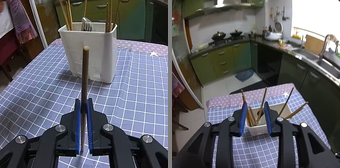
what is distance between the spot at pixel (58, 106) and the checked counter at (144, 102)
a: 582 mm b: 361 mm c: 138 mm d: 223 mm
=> d
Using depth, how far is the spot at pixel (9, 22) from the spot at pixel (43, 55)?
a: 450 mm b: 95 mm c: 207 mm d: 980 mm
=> d
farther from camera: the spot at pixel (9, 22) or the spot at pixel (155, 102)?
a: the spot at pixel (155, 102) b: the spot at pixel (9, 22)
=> b
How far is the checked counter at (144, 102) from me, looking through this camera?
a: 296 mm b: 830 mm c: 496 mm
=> a
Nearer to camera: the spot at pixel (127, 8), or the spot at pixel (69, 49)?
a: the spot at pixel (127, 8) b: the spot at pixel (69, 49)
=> b
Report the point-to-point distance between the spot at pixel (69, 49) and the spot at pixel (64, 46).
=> 16 mm
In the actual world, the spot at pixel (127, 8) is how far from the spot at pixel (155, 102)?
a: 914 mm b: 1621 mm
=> b
